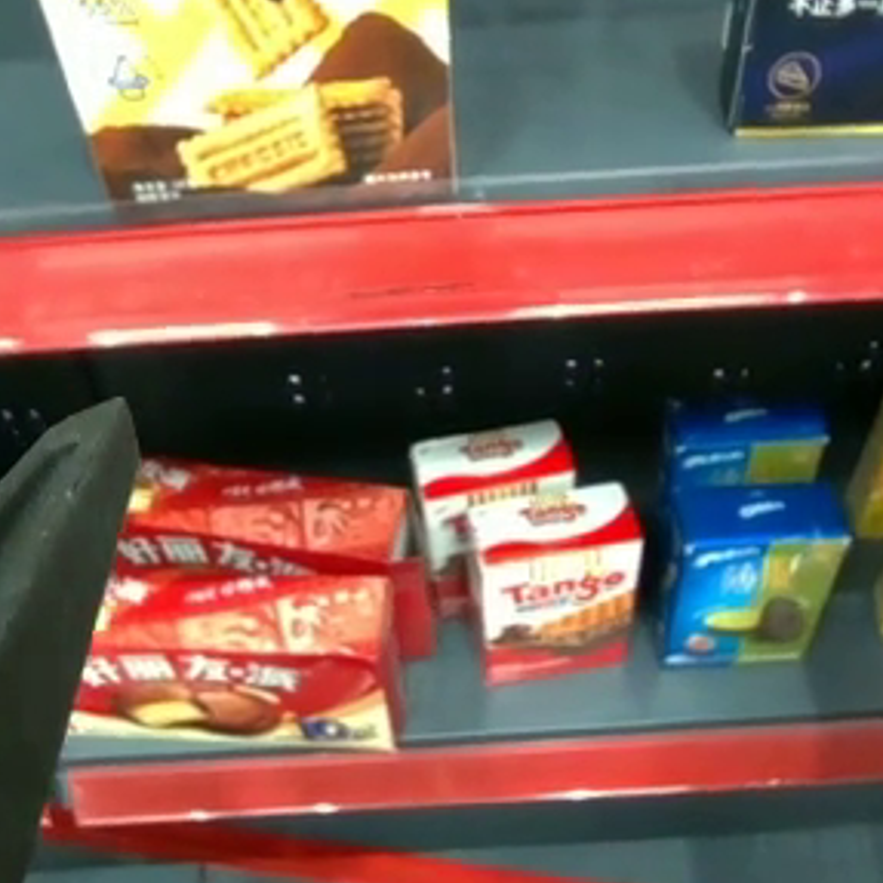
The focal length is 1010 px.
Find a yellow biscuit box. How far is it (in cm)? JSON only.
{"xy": [247, 26], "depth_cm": 28.0}
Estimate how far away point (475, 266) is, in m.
0.33
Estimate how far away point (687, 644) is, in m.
0.64
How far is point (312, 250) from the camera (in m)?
0.33
